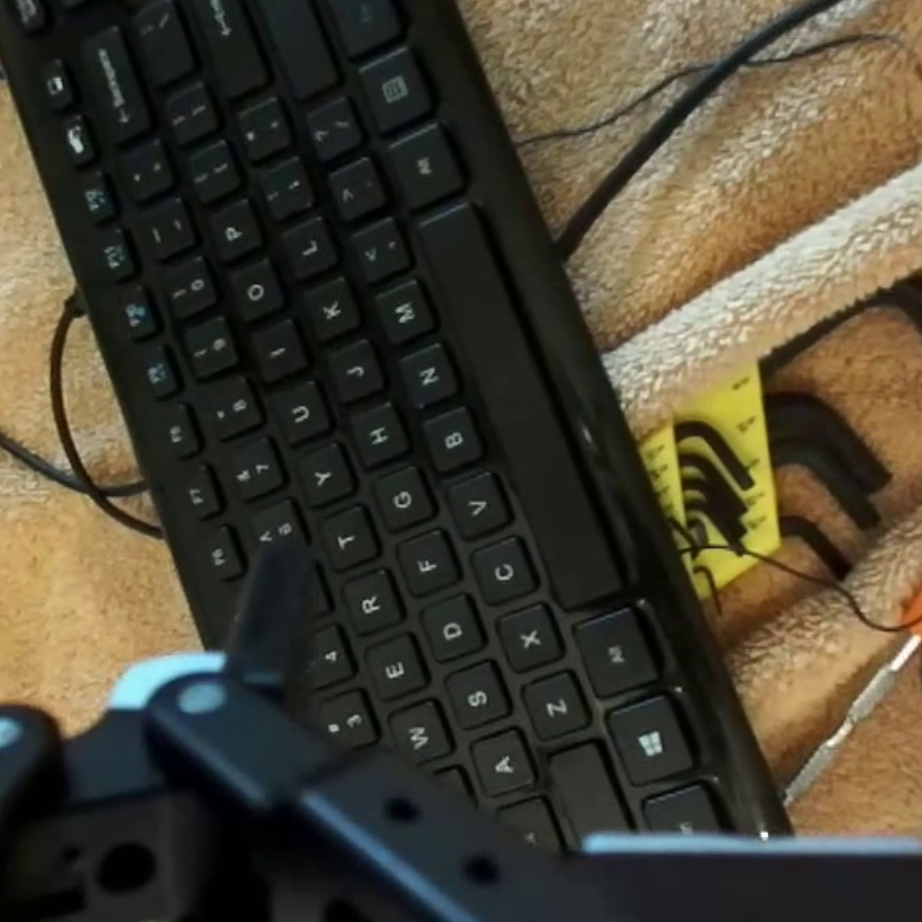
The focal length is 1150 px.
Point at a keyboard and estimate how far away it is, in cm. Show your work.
Pixel: (346, 343)
Endpoints: (137, 455), (566, 280)
Size in pixels = √((566 - 137)² + (455 - 280)²) = 463 px
Physical size ≈ 13.5 cm
Depth = focal length · physical size / size in pixels = 1150 · 13.5 / 463 = 33.5 cm
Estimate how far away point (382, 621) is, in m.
0.32
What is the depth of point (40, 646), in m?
0.40
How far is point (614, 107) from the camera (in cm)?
33.0
